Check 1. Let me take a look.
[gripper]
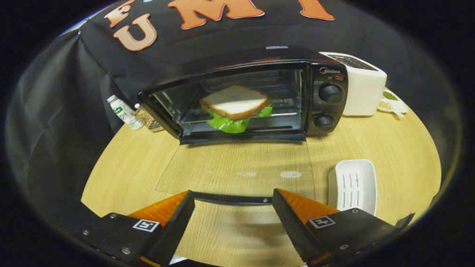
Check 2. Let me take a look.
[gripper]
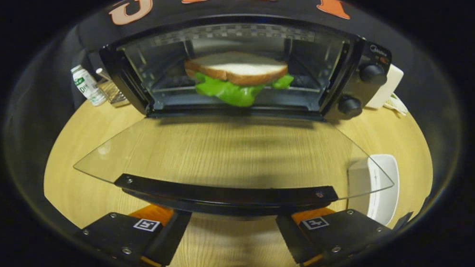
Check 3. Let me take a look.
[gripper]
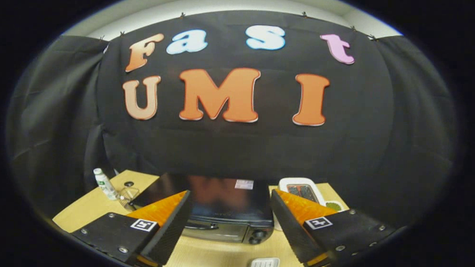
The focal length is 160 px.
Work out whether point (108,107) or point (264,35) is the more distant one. point (108,107)
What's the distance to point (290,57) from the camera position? 61.3cm
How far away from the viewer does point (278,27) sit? 58.1cm
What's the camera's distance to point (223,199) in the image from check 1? 27.1cm
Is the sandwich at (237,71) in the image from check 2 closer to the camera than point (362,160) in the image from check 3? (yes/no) yes
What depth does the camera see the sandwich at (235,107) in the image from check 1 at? 27.8cm
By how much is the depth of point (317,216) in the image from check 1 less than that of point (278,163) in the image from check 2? 13.4cm
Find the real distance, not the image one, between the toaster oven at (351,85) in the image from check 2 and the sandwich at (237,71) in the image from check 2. 14.5cm
